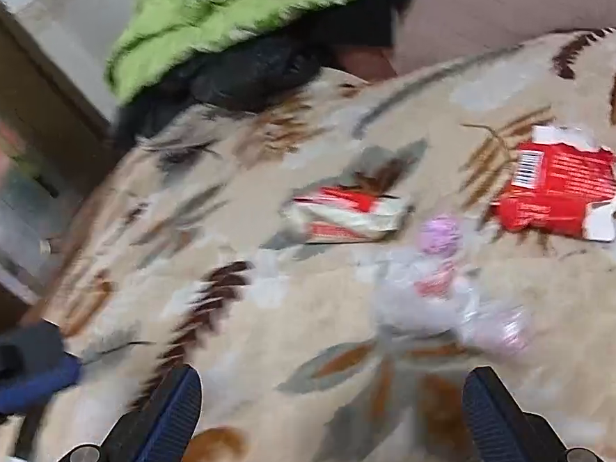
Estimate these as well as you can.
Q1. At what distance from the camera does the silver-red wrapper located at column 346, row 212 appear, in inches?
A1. 12.9 inches

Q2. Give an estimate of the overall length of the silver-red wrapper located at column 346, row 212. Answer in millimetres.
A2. 105 millimetres

